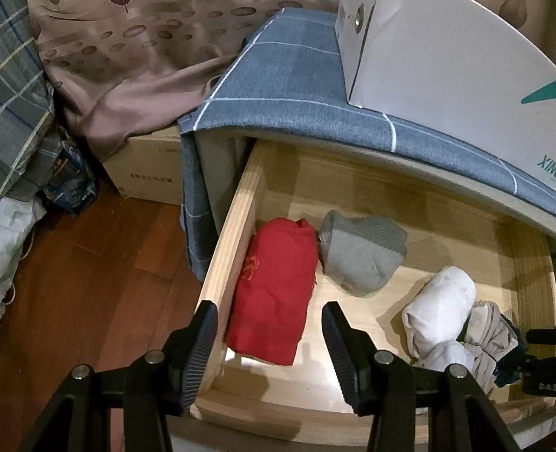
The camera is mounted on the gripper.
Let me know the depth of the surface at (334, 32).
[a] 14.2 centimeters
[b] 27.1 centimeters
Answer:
[b] 27.1 centimeters
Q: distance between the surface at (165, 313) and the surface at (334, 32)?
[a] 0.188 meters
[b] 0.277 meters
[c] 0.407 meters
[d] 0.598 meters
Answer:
[d] 0.598 meters
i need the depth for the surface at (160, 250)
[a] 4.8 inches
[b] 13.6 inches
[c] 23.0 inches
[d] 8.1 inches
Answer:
[c] 23.0 inches
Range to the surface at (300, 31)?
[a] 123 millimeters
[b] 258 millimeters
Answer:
[b] 258 millimeters
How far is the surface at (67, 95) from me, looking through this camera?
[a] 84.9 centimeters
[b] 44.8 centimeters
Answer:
[b] 44.8 centimeters
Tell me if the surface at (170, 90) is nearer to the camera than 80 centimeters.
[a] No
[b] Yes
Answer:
[b] Yes
